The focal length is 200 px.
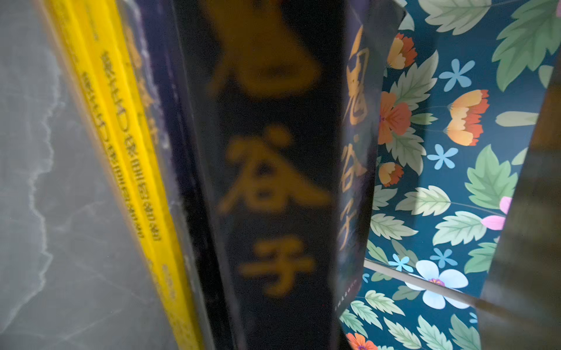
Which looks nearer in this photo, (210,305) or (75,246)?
(210,305)

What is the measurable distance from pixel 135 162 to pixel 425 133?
0.310m

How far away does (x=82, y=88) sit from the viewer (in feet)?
0.212

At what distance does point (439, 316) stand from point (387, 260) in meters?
0.116

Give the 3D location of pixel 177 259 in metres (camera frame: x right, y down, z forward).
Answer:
(-0.042, 0.031, 0.072)

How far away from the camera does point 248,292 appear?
2.44 inches

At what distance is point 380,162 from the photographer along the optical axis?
311 mm

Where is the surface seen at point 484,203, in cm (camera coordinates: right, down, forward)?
(24.9, 4.2, 25.7)

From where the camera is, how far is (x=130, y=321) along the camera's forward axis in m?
0.120

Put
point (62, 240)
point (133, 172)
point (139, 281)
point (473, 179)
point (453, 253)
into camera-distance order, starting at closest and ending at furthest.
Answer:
point (133, 172) → point (62, 240) → point (139, 281) → point (473, 179) → point (453, 253)

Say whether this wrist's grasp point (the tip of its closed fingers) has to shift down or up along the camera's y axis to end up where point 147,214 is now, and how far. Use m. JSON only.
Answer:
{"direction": "up", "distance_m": 0.035}

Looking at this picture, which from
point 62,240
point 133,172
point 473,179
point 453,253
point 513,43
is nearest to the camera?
point 133,172

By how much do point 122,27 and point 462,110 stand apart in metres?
0.316

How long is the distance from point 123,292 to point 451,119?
1.152ft

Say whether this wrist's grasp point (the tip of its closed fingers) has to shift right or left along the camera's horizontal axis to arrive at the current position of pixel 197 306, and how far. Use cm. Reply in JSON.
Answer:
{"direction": "left", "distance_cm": 3.6}

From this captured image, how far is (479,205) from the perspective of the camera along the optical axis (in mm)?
261

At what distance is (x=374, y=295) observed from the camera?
0.394 metres

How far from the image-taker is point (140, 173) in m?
0.064

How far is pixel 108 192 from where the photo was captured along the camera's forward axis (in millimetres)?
104

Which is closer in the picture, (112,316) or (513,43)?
(112,316)

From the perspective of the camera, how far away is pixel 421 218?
30.3 cm

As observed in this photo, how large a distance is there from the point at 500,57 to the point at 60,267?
0.387 metres

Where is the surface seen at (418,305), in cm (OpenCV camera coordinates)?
(22.1, 22.8, 35.1)

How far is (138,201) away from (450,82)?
31.7 centimetres

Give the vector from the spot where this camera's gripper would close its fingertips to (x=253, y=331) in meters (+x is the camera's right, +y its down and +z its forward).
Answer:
(-0.012, 0.000, -0.029)

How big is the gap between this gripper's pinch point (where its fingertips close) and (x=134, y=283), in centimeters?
10.0
